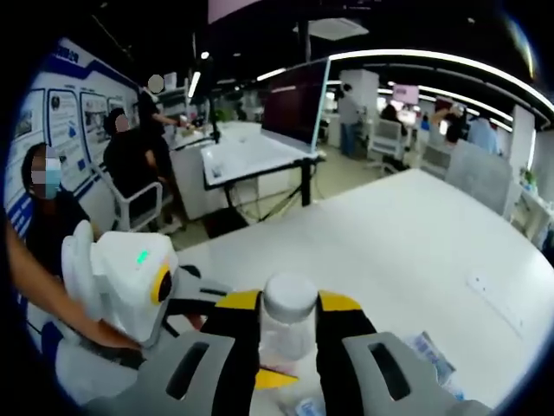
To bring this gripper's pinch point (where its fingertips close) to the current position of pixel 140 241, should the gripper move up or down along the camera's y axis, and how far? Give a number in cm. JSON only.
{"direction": "up", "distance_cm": 3.8}

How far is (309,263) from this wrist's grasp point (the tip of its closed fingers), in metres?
0.214

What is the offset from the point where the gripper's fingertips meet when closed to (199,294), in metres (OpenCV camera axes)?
(-0.088, 0.018, 0.011)

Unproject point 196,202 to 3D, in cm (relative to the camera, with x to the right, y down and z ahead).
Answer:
(-87.5, -8.8, 163.8)

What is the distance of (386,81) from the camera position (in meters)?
3.832

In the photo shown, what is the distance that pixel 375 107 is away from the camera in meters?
4.157

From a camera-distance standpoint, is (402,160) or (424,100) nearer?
(402,160)

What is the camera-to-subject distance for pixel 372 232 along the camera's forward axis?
39.9 centimetres

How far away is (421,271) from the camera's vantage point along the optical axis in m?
0.284

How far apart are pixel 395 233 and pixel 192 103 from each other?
15.616 feet

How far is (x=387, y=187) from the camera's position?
59.6 centimetres

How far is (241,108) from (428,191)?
5.062m

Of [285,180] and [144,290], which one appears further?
[285,180]

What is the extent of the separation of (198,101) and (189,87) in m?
0.474

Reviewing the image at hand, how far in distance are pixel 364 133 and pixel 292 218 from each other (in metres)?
3.188

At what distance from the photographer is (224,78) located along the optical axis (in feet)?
12.842

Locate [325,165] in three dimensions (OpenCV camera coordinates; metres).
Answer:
(0.659, -0.762, 2.972)

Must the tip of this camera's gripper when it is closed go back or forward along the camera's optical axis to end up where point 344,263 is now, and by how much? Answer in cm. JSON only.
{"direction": "forward", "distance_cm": 20.3}

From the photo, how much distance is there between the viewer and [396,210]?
18.55 inches

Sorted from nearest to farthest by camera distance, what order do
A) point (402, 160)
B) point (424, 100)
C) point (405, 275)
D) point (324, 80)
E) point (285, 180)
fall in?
point (405, 275) < point (324, 80) < point (285, 180) < point (402, 160) < point (424, 100)

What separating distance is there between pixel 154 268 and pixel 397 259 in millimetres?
395

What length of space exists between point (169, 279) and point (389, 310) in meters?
0.303

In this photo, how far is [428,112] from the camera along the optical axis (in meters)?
3.437

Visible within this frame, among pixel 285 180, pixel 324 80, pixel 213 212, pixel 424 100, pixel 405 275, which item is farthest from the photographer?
pixel 424 100

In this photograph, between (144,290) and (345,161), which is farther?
(345,161)

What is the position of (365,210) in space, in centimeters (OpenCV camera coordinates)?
(22.3, -0.3, 47.8)

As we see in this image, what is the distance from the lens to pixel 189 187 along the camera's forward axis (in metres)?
1.522
